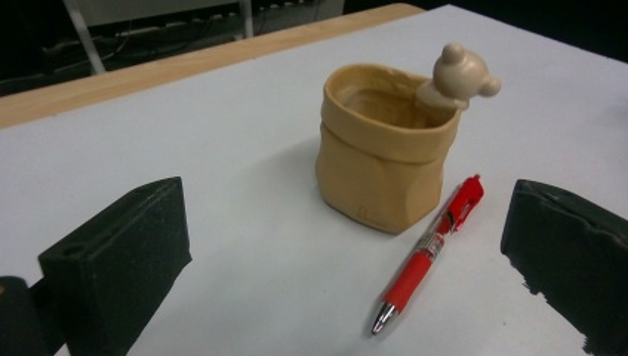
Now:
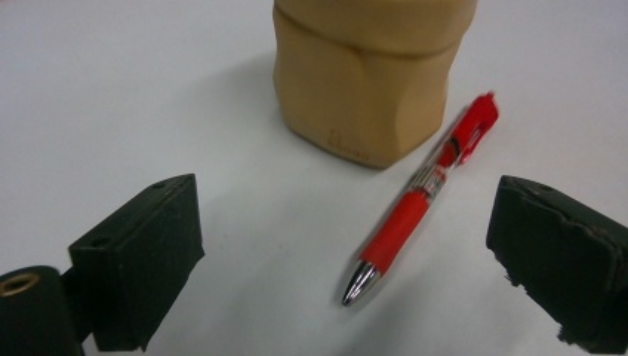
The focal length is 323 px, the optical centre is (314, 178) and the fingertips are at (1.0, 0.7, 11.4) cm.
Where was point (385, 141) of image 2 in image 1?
[399, 216]
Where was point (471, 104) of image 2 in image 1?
[462, 184]
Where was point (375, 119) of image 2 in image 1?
[391, 201]
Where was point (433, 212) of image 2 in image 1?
[435, 268]
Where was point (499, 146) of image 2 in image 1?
[485, 217]
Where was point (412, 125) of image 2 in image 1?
[417, 205]
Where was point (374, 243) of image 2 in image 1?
[393, 290]
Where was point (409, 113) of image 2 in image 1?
[415, 197]
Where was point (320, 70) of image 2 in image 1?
[353, 167]
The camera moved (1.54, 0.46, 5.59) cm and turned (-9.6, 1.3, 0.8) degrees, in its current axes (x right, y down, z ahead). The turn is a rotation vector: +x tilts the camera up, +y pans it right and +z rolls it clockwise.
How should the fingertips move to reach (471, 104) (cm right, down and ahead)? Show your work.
In image 1: (462, 184)
Lens distortion: small
Without the rotation = (462, 184) rotated by (9.6, -1.3, -0.8) degrees = (455, 128)
Disparity in y = 128 - 104 = 24 px
Pixels from centre = 128 - 178 = -50 px
Depth = (focal length * move down - pixels from centre * move ahead) / disparity = (323 * 0.46 - (-50) * 5.59) / 24 = (148.58 - (-279.5)) / 24 = 428.08 / 24 = 17.8 cm
Right of the camera = (x - centre x) * depth / focal length = (471 - 314) * 17.8 / 323 = 8.7 cm
Down from the camera = (y - centre y) * depth / focal length = (104 - 178) * 17.8 / 323 = -4.1 cm
From the fingertips = (right, down, depth) - fingertips = (8.7, -4.1, 17.8) - (1.0, 0.7, 11.4) = (7.7, -4.8, 6.4) cm
Is that point where the fingertips would close? no
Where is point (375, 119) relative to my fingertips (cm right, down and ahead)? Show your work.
In image 1: (391, 201)
Lens distortion: small
Without the rotation = (391, 201) rotated by (9.6, -1.3, -0.8) degrees = (383, 146)
Disparity in y = 146 - 119 = 27 px
Pixels from centre = 146 - 178 = -32 px
Depth = (focal length * move down - pixels from centre * move ahead) / disparity = (323 * 0.46 - (-32) * 5.59) / 27 = (148.58 - (-178.88)) / 27 = 327.46 / 27 = 12.1 cm
Right of the camera = (x - centre x) * depth / focal length = (375 - 314) * 12.1 / 323 = 2.3 cm
Down from the camera = (y - centre y) * depth / focal length = (119 - 178) * 12.1 / 323 = -2.2 cm
From the fingertips = (right, down, depth) - fingertips = (2.3, -2.2, 12.1) - (1.0, 0.7, 11.4) = (1.3, -2.9, 0.7) cm
Is that point where the fingertips would close? no
